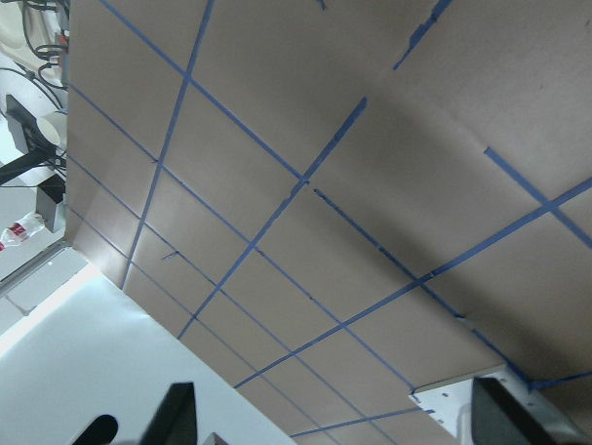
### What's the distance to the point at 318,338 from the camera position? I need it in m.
0.977

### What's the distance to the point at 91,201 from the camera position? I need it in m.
1.168

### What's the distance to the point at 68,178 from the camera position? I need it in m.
1.154

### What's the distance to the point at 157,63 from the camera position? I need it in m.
0.719

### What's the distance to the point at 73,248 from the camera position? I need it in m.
1.454

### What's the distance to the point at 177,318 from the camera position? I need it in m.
1.349

